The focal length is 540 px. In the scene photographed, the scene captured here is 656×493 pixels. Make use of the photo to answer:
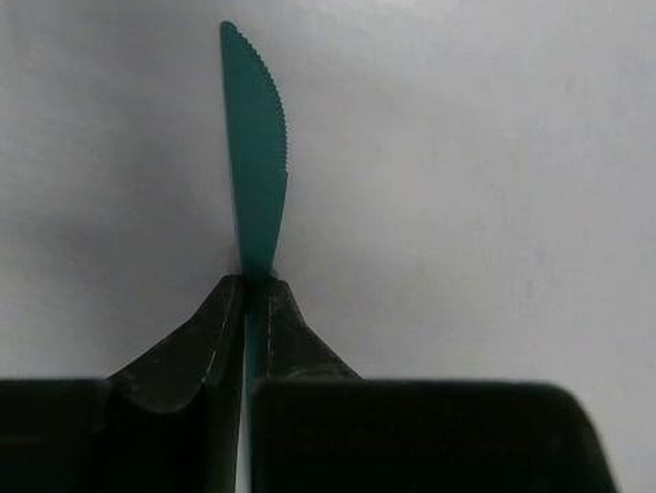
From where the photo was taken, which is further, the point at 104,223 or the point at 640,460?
the point at 640,460

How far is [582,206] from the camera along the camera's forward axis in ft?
0.537

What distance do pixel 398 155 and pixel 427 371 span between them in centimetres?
7.8

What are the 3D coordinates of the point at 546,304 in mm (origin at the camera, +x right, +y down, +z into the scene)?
(69, 18, 180)

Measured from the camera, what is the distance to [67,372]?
151mm

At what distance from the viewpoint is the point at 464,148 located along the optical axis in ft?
0.477

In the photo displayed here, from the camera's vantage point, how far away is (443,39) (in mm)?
130

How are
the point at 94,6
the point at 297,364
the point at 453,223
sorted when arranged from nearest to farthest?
the point at 297,364
the point at 94,6
the point at 453,223

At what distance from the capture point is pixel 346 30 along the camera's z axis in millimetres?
123

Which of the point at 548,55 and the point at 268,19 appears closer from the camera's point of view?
the point at 268,19

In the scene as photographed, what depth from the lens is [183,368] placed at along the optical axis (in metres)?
0.083

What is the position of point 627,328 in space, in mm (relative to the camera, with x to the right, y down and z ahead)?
(102, 28, 194)

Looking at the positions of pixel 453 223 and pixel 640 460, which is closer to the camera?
pixel 453 223

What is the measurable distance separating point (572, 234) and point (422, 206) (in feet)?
0.167

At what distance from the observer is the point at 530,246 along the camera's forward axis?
16.7cm

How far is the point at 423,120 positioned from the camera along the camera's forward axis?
0.138 meters

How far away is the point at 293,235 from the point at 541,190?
72mm

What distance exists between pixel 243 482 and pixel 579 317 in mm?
127

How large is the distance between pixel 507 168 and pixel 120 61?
0.339 ft

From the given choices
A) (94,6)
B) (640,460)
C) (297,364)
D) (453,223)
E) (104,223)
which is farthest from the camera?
(640,460)

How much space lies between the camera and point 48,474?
31 millimetres

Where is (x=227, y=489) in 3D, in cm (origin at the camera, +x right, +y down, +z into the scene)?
(-1.8, 4.3, 9.5)

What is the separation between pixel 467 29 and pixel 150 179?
0.277 ft
